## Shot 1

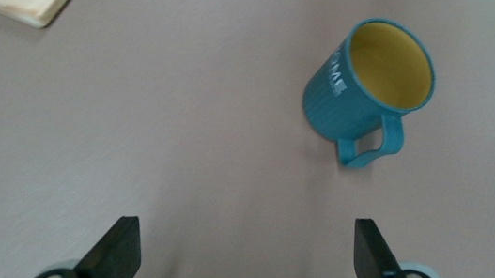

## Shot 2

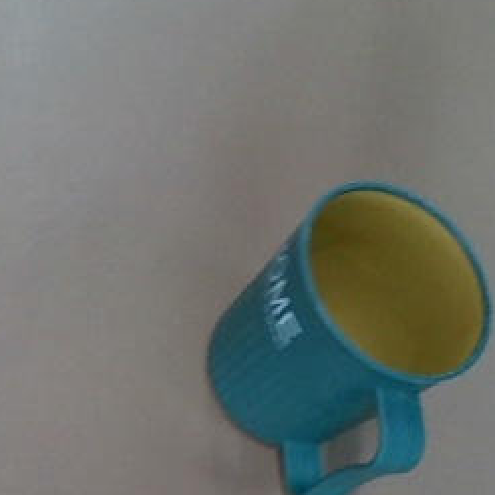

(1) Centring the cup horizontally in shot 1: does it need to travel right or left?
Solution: Left.
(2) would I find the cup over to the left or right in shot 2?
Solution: Right.
